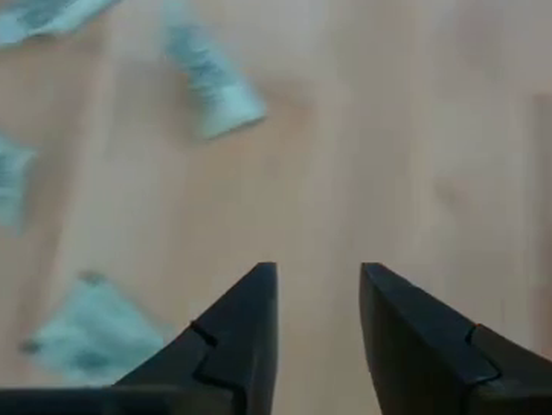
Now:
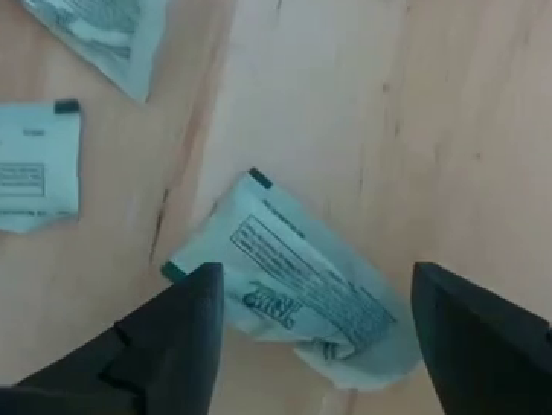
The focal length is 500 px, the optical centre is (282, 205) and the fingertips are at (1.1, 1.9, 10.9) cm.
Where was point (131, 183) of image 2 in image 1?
[5, 288]
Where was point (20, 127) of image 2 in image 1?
out of view
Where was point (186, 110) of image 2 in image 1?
[44, 235]
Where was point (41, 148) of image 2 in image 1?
out of view
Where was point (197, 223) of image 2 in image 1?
[49, 312]
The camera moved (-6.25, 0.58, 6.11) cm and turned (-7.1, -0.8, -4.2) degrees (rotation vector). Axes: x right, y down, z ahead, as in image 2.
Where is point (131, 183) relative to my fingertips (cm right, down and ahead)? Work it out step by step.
Match in image 1: (5, 288)
Lens distortion: small
Without the rotation = (5, 288) rotated by (7.1, 0.8, 4.2) degrees = (14, 205)
Parallax in x = 14 - 131 = -117 px
Pixels from centre = 14 - 282 = -268 px
Depth = (focal length · move right - pixels from centre · move ahead) / parallax = (500 · (-6.25) - (-268) · 6.11) / (-117) = (-3125 - (-1637.48)) / (-117) = -1487.52 / (-117) = 12.7 cm
Right of the camera = (x - centre x) · depth / focal length = (131 - 282) · 12.7 / 500 = -3.8 cm
Down from the camera = (y - centre y) · depth / focal length = (183 - 205) · 12.7 / 500 = -0.6 cm
From the fingertips = (right, down, depth) - fingertips = (-3.8, -0.6, 12.7) - (1.1, 1.9, 10.9) = (-4.9, -2.5, 1.8) cm
Would the fingertips close on that exact spot? no
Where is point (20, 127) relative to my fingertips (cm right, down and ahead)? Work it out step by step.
Match in image 1: out of view, so can't triangulate
Depth ≈ 12.4 cm
Right of the camera = (x - centre x) · depth / focal length = (20 - 282) · 12.4 / 500 = -6.5 cm
Down from the camera = (y - centre y) · depth / focal length = (127 - 205) · 12.4 / 500 = -1.9 cm
From the fingertips = (right, down, depth) - fingertips = (-6.5, -1.9, 12.4) - (1.1, 1.9, 10.9) = (-7.6, -3.8, 1.5) cm
Would the fingertips close on that exact spot? no
